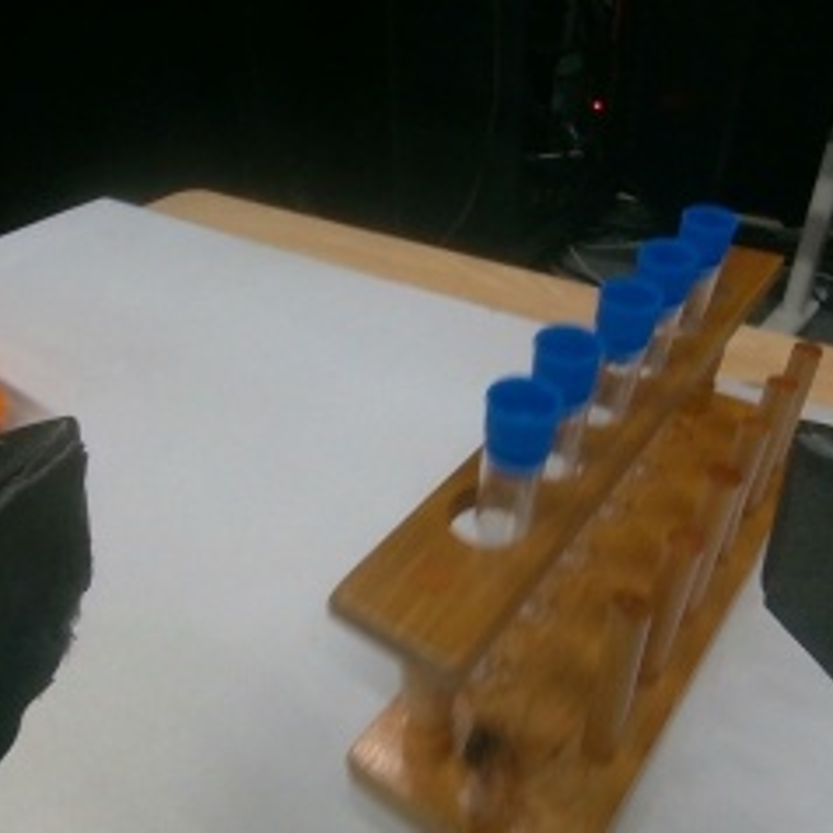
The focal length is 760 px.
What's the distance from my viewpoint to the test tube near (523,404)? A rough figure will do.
17 centimeters

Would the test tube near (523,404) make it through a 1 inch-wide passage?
Yes

